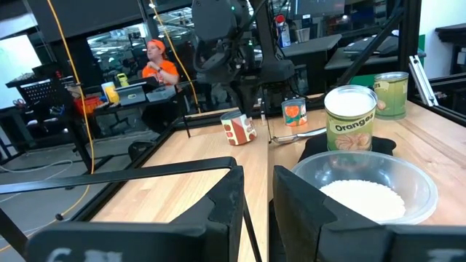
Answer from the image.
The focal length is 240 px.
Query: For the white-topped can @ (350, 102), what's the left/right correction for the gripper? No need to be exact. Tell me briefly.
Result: Roughly 15 cm to the right for the white-topped can @ (350, 102).
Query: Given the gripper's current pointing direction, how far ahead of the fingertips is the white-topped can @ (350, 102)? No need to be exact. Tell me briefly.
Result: About 23 cm.
